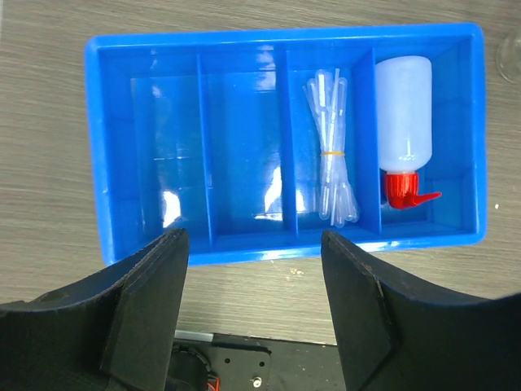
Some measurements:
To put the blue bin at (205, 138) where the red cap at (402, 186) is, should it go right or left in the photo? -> Right.
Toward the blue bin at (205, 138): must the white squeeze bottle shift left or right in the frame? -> Left.
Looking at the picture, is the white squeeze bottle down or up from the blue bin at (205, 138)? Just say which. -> Up.
